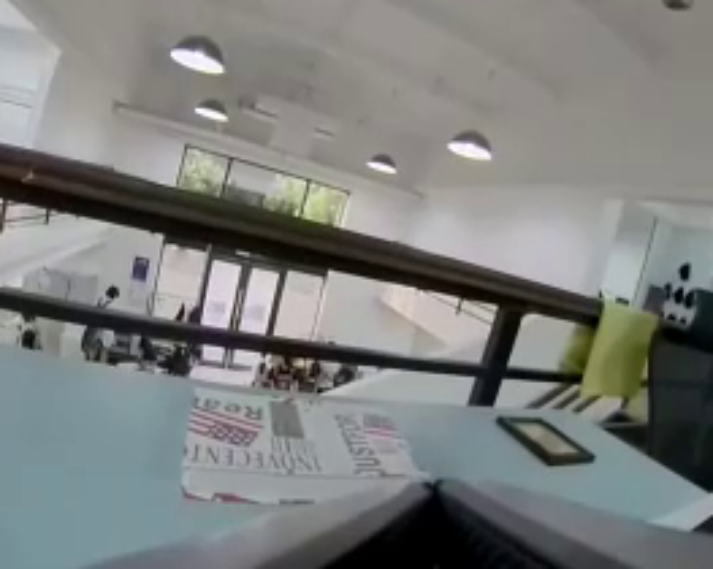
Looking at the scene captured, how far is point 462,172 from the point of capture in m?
5.818

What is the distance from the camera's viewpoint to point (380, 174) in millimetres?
6444

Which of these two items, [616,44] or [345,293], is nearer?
[616,44]

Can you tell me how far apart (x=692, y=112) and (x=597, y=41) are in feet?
3.832

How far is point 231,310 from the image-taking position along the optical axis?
7136 mm

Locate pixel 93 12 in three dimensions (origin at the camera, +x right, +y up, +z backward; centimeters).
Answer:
(-297.4, 294.7, -370.6)

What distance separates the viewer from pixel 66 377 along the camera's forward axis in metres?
0.486

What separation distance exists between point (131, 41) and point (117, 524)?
635.7 cm

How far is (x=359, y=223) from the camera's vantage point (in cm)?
636.9

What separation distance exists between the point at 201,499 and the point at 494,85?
17.132 ft

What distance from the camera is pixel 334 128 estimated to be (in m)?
5.967

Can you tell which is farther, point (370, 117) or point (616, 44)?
point (370, 117)

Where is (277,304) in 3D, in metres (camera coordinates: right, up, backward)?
(-1.405, -0.360, -7.288)

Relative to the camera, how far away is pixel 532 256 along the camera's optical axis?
15.417ft

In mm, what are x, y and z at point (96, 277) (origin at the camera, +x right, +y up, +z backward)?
(-4172, 111, -6130)

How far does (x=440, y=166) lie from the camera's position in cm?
614.1

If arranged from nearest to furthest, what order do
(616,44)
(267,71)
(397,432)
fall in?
(397,432) → (616,44) → (267,71)

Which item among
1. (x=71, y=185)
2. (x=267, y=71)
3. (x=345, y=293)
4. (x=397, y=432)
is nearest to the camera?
(x=397, y=432)

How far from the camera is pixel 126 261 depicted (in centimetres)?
639.2

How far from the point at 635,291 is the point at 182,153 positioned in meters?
6.618

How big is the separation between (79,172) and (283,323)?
22.438ft

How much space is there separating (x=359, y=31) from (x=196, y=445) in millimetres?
4850

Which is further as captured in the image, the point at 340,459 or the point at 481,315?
the point at 481,315
